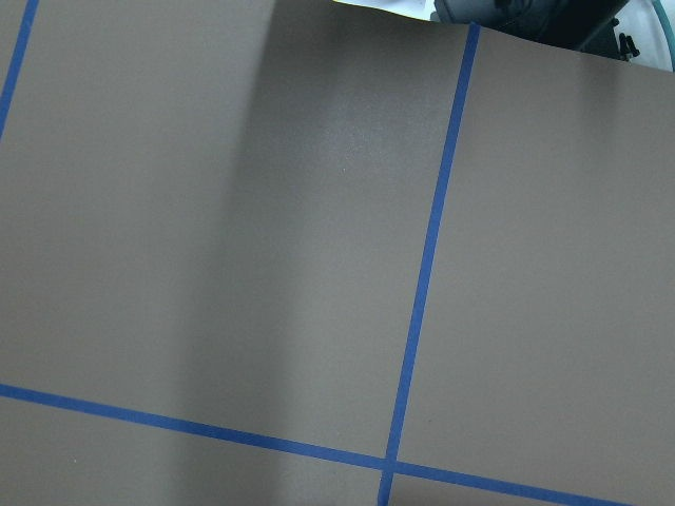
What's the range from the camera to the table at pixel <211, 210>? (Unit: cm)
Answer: roughly 43.4 centimeters
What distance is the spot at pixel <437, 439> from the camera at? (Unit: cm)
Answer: roughly 42.5 centimeters
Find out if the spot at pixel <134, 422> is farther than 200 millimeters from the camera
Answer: yes
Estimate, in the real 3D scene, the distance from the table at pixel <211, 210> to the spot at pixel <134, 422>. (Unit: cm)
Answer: roughly 19.5 centimeters
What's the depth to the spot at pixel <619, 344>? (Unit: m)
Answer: roughly 0.436 meters
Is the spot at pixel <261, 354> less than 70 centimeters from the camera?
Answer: yes
